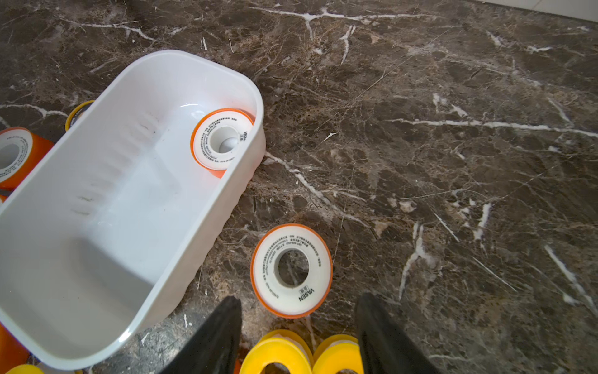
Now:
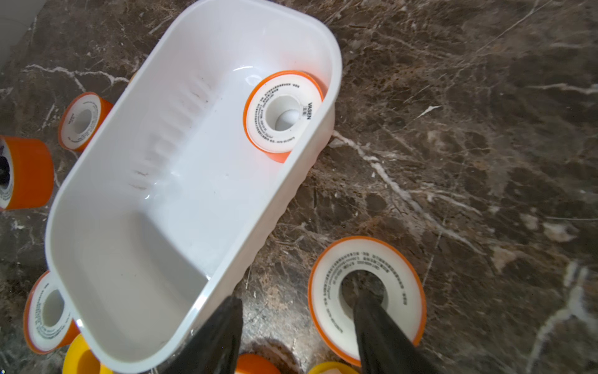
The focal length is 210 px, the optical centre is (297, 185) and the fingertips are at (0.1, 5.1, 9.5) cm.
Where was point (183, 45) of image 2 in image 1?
[133, 88]
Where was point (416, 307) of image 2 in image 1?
[327, 267]
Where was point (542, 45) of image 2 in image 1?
[389, 96]
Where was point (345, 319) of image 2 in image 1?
[280, 287]
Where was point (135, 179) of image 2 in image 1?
[78, 205]
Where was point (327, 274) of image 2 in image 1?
[265, 256]
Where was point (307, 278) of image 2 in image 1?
[250, 266]
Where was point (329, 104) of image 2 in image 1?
[256, 131]
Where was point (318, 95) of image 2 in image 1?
[251, 126]
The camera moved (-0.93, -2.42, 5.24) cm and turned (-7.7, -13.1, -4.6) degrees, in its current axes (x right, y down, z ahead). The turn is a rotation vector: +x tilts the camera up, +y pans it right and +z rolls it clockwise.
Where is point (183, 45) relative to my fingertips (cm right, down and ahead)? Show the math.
Same point in image 1: (133, 88)
Lens distortion: small
Corrected for the turn = (133, 88) rotated by (7.7, 13.1, 4.6) degrees = (200, 57)
Disparity in x = 200 - 183 = 17 px
Pixels from centre = 200 - 297 = -97 px
Depth = (focal length * move right - pixels from centre * move ahead) / disparity = (210 * (-0.93) - (-97) * 5.24) / 17 = (-195.3 - (-508.28)) / 17 = 312.98 / 17 = 18.4 cm
Right of the camera ≈ -10.1 cm
Down from the camera ≈ -11.5 cm
From the fingertips = (right, down, depth) - fingertips = (-10.1, -11.5, 18.4) - (0.1, 5.1, 9.5) = (-10.2, -16.6, 8.9) cm
Would the fingertips close on that exact spot? no
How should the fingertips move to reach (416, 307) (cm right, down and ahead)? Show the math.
Same point in image 1: (327, 267)
Lens distortion: small
Corrected for the turn = (327, 267) rotated by (7.7, 13.1, 4.6) degrees = (370, 244)
Disparity in y = 244 - 307 = -63 px
Pixels from centre = 244 - 185 = 59 px
Depth = (focal length * move down - pixels from centre * move ahead) / disparity = (210 * (-2.42) - 59 * 5.24) / (-63) = (-508.2 - 309.16) / (-63) = -817.36 / (-63) = 13.0 cm
Right of the camera ≈ 7.4 cm
Down from the camera ≈ 7.1 cm
From the fingertips = (right, down, depth) - fingertips = (7.4, 7.1, 13.0) - (0.1, 5.1, 9.5) = (7.3, 2.0, 3.5) cm
Would the fingertips close on that exact spot? no
